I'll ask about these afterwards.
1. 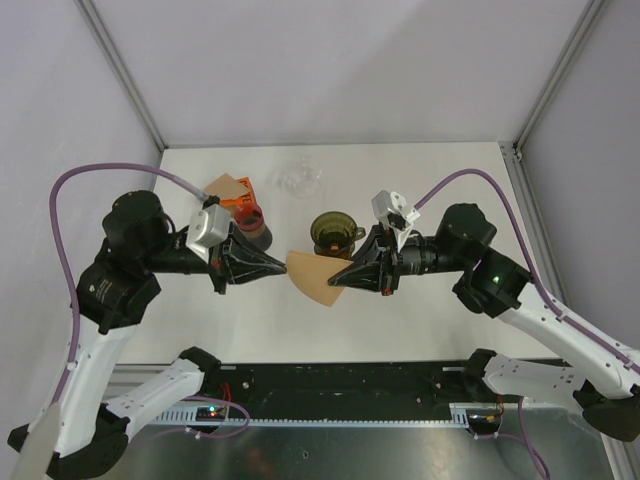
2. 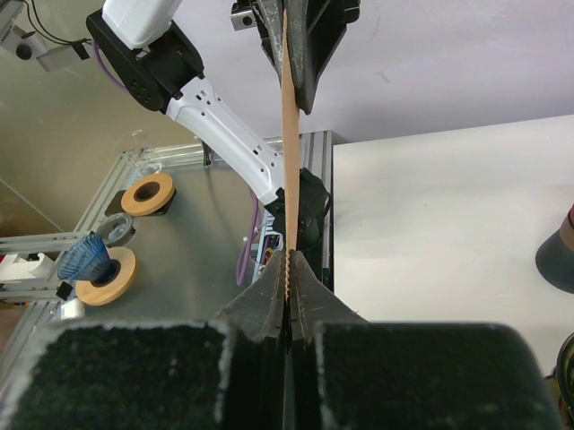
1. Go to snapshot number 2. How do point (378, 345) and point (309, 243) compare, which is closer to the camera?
Point (378, 345)
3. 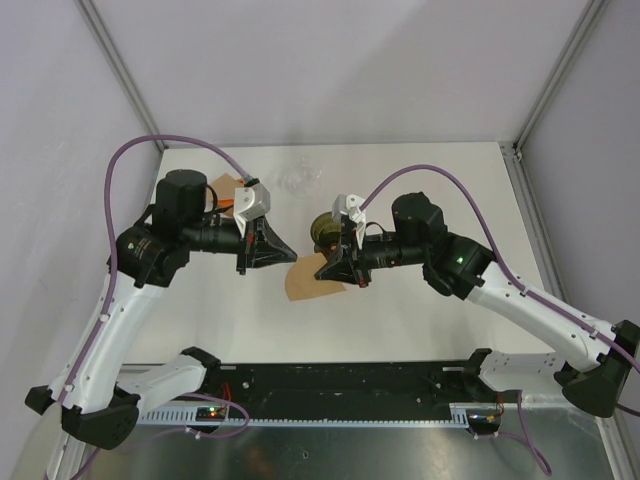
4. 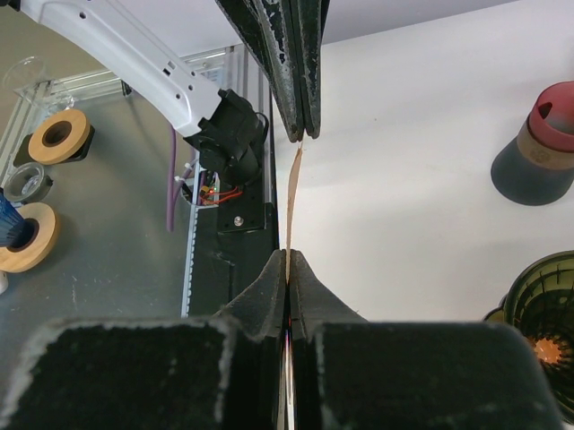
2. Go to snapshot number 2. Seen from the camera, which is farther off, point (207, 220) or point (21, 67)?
Point (21, 67)
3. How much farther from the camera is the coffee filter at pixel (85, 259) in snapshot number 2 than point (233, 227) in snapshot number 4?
12.0 centimeters
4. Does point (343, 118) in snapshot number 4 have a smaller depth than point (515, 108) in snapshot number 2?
Yes
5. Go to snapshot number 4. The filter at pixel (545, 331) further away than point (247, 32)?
Yes
